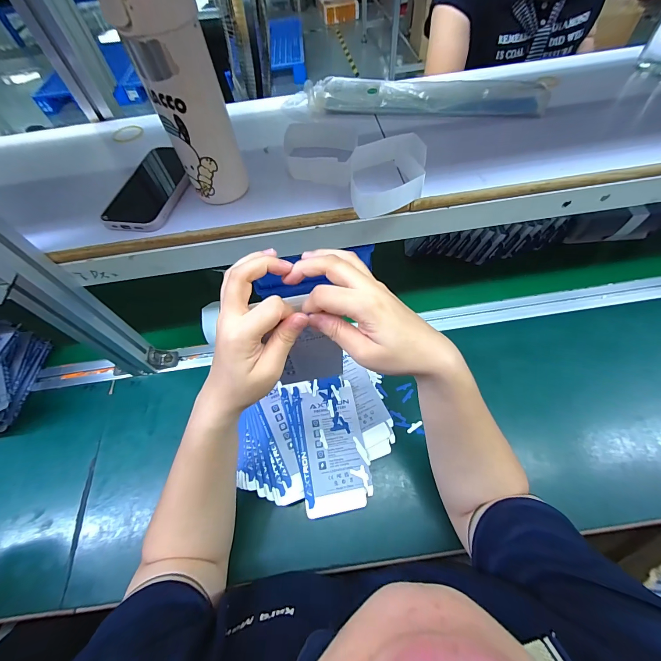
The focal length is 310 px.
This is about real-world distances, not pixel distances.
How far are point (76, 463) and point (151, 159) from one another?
0.446m

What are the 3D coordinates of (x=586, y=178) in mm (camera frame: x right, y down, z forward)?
(288, -171, 351)

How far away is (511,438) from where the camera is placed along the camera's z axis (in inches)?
16.93

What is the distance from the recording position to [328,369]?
357 millimetres

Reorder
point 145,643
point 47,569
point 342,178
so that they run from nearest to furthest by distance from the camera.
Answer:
1. point 145,643
2. point 342,178
3. point 47,569

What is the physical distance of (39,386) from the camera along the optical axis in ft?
1.731

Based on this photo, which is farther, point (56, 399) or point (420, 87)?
point (56, 399)

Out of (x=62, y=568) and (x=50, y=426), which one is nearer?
(x=62, y=568)

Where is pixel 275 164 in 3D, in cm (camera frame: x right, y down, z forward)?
(-7.3, -22.1, 41.5)

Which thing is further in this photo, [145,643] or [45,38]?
[45,38]

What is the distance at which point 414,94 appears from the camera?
45.3 centimetres

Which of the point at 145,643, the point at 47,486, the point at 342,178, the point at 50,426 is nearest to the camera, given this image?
the point at 145,643

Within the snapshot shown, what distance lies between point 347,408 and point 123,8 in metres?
0.441

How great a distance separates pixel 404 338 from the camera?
0.803 feet

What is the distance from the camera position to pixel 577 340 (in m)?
0.493

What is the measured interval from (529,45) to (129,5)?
90.3 cm

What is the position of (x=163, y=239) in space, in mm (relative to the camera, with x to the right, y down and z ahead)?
(-187, -102, 348)

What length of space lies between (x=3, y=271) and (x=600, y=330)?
774mm

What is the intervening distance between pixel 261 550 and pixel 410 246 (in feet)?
1.784

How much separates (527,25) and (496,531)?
3.309 feet

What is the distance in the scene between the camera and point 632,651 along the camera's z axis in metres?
0.148

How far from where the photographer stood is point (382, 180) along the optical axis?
37.7 centimetres

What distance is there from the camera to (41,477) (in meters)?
0.457
